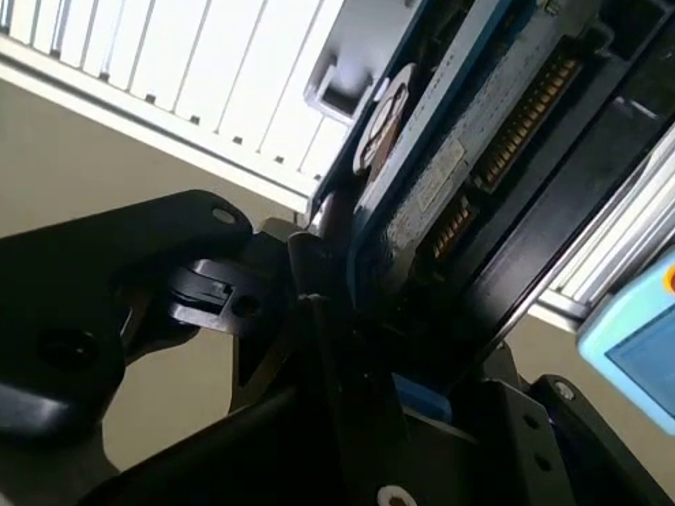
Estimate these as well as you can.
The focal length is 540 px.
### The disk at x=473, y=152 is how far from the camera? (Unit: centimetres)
Around 10.0 centimetres.

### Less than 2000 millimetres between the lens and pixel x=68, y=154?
Yes.

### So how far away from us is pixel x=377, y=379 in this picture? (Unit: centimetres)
Maybe 8.3 centimetres.

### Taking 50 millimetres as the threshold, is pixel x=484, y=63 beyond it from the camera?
Yes.

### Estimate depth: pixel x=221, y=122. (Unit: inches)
Roughly 19.1 inches from the viewpoint.

